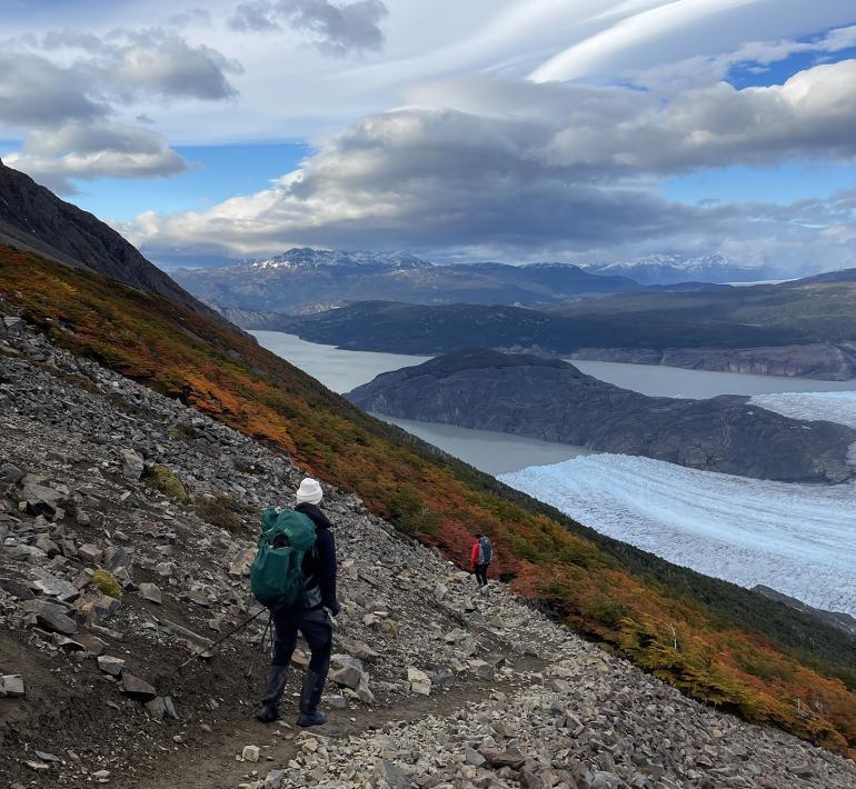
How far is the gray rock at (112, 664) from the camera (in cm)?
700.0
